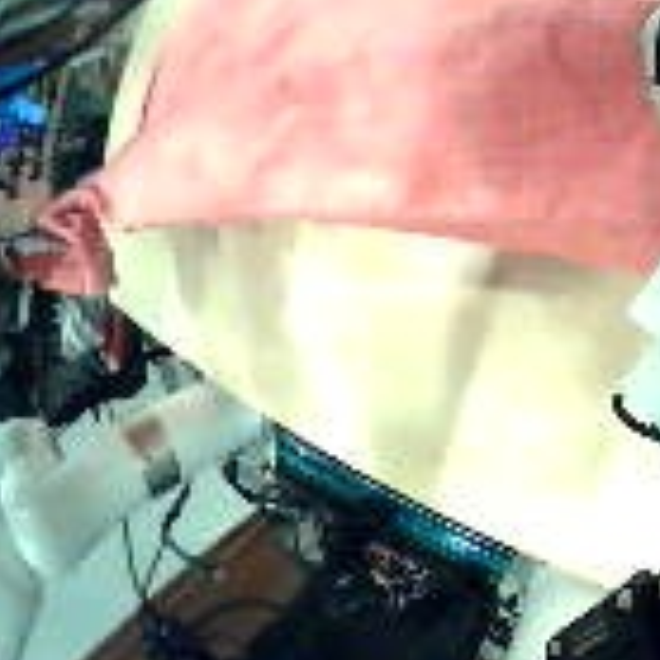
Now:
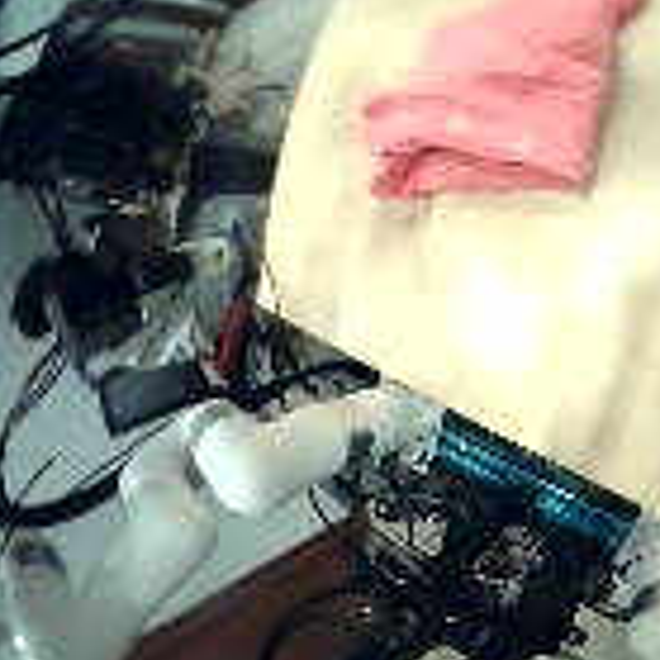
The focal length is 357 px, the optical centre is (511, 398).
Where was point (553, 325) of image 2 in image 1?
[346, 291]
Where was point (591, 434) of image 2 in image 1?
[420, 452]
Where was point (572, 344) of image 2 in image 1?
[373, 318]
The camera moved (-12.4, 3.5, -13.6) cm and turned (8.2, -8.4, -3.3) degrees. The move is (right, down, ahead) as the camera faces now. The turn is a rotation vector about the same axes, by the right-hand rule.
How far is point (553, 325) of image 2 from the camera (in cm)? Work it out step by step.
Match in image 1: (346, 291)
Lens distortion: too large to triangulate
Estimated depth ≈ 39.4 cm
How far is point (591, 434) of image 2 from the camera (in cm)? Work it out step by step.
Match in image 1: (420, 452)
Lens distortion: small
Corrected for the turn = (420, 452) rotated by (-8.2, 8.4, 3.3) degrees = (468, 500)
Parallax in x = 468 - 591 = -123 px
Pixels from centre = 468 - 511 = -43 px
Depth = (focal length * move right - pixels from centre * move ahead) / parallax = (357 * (-12.4) - (-43) * (-13.6)) / (-123) = (-4426.8 - 584.8) / (-123) = -5011.6 / (-123) = 40.7 cm
